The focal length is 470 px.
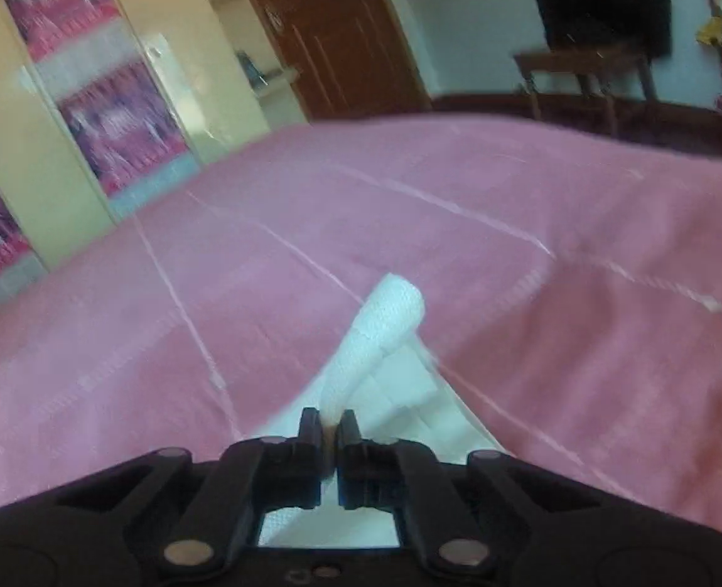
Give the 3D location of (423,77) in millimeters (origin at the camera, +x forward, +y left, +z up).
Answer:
(2751, -409, 1364)

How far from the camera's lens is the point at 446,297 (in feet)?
1.129

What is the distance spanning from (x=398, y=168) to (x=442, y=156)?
0.058m

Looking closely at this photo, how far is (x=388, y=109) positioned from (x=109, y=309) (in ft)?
8.028

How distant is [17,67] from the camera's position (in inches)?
49.74

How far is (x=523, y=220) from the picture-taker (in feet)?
1.273

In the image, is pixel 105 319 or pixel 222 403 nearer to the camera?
pixel 222 403

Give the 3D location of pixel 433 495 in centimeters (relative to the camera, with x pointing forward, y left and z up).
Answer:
(7.4, -1.3, -3.4)

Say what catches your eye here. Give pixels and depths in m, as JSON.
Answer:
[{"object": "bedspread", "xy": [591, 290], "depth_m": 0.288}, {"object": "dark garment", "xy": [598, 8], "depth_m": 1.441}, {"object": "brown door", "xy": [328, 8], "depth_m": 2.307}]

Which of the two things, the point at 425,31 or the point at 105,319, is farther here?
the point at 425,31

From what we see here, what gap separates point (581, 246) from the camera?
0.330 meters

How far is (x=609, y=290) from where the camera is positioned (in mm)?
281

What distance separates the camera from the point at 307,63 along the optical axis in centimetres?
235.2

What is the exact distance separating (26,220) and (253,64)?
1297 millimetres

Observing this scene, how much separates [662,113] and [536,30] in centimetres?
76.9

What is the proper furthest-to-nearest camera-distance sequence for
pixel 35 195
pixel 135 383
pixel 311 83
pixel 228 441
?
pixel 311 83 > pixel 35 195 > pixel 135 383 > pixel 228 441

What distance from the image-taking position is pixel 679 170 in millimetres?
351

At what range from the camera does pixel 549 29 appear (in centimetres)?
163.4
